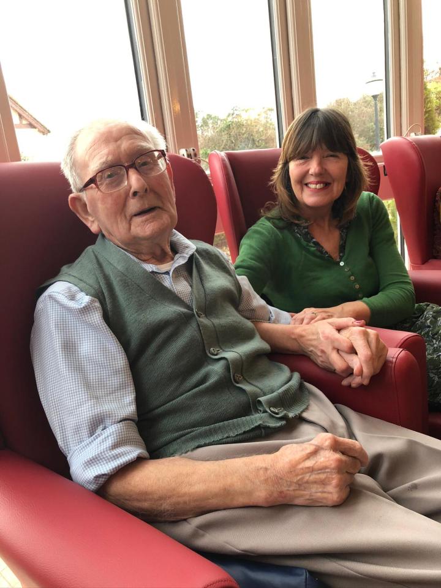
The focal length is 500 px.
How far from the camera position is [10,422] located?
1010 mm

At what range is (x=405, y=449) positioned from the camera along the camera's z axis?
1071 millimetres

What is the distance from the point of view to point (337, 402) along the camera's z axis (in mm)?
1276

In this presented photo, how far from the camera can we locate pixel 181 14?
2.53 m

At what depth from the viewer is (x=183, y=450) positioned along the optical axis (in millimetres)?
1010

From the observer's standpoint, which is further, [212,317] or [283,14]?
[283,14]

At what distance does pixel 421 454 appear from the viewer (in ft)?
3.54

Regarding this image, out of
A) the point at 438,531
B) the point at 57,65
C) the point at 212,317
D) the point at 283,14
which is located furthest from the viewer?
the point at 283,14

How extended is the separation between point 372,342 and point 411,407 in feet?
0.59

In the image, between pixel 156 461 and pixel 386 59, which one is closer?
pixel 156 461

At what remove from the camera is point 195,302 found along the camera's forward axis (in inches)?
46.3

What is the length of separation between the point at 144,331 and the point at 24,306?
0.27m

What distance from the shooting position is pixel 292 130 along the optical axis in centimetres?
179

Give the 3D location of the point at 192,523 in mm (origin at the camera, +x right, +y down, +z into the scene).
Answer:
(-50, 409, 892)

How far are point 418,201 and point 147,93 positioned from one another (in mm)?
1420

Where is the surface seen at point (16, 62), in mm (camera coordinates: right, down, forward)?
(-833, -946, 2047)

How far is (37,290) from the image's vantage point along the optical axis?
1.10 metres

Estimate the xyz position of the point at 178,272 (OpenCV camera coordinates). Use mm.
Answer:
(-106, -53, 1263)

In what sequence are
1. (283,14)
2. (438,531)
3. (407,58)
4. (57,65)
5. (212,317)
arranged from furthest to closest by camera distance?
1. (407,58)
2. (283,14)
3. (57,65)
4. (212,317)
5. (438,531)

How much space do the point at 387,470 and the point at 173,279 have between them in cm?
64

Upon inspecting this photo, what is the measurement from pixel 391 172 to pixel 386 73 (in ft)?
6.58

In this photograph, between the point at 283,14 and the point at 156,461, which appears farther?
the point at 283,14

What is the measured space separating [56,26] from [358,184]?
1.46 m
